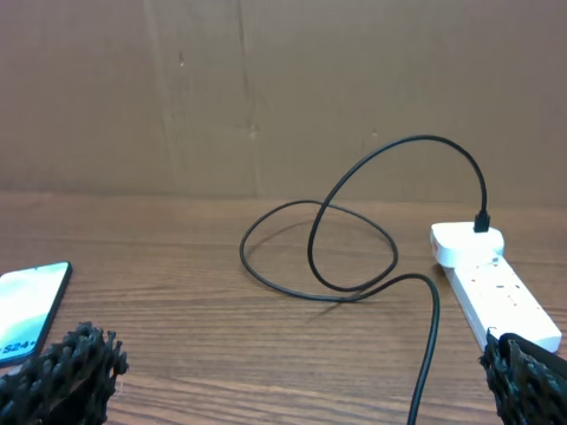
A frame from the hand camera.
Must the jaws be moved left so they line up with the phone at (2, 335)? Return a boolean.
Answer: True
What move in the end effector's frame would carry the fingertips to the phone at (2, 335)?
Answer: 11.3 in to the left, 7.2 in down, 7.9 in forward
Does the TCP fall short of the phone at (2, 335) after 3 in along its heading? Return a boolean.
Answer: True
